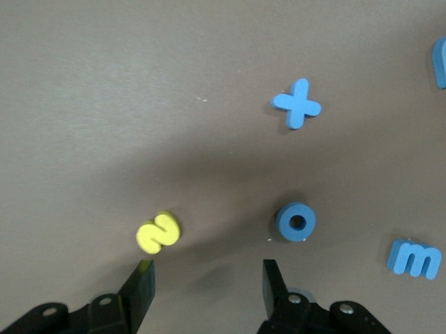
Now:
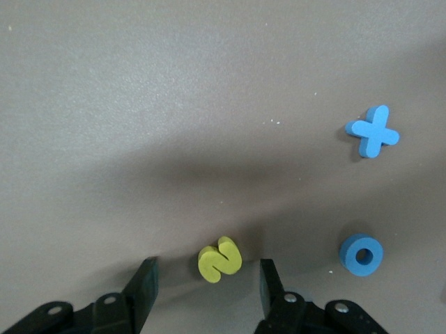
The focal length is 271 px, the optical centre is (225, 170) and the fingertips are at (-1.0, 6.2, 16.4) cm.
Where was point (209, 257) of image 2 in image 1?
[147, 230]
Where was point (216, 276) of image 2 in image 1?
[155, 247]
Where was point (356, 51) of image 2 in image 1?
[275, 29]
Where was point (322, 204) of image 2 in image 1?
[256, 176]
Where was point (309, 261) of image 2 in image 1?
[247, 231]
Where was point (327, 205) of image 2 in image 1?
[261, 177]
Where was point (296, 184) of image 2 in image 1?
[230, 159]
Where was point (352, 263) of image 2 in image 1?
[286, 229]
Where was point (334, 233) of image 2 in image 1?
[269, 202]
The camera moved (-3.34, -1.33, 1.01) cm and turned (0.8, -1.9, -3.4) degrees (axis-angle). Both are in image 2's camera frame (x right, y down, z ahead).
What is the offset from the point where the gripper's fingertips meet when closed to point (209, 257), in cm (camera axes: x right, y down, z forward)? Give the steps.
In image 1: (147, 230)
Lens distortion: small
Without the rotation = (147, 230) rotated by (-0.8, 1.9, 3.4) degrees = (153, 229)
Shift in x = 153 - 209 = -56 px
Pixels from centre = 153 - 225 = -72 px
Depth = (focal length * move right - pixels from centre * move ahead) / shift = (271 * (-3.34) - (-72) * 1.01) / (-56) = (-905.14 - (-72.72)) / (-56) = -832.42 / (-56) = 14.9 cm
Right of the camera = (x - centre x) * depth / focal length = (209 - 225) * 14.9 / 271 = -0.9 cm
Down from the camera = (y - centre y) * depth / focal length = (257 - 170) * 14.9 / 271 = 4.8 cm
From the fingertips = (right, down, depth) - fingertips = (-0.9, 4.8, 14.9) - (-1.0, 6.2, 16.4) = (0.1, -1.4, -1.5) cm
Between the fingers? maybe
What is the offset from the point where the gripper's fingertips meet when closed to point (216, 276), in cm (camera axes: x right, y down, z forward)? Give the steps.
In image 1: (155, 247)
Lens distortion: small
Without the rotation = (155, 247) rotated by (-0.8, 1.9, 3.4) degrees = (160, 246)
Shift in x = 160 - 216 = -56 px
Pixels from centre = 160 - 225 = -65 px
Depth = (focal length * move right - pixels from centre * move ahead) / shift = (271 * (-3.34) - (-65) * 1.01) / (-56) = (-905.14 - (-65.65)) / (-56) = -839.49 / (-56) = 15.0 cm
Right of the camera = (x - centre x) * depth / focal length = (216 - 225) * 15.0 / 271 = -0.5 cm
Down from the camera = (y - centre y) * depth / focal length = (276 - 170) * 15.0 / 271 = 5.9 cm
From the fingertips = (right, down, depth) - fingertips = (-0.5, 5.9, 15.0) - (-1.0, 6.2, 16.4) = (0.5, -0.3, -1.4) cm
Between the fingers? yes
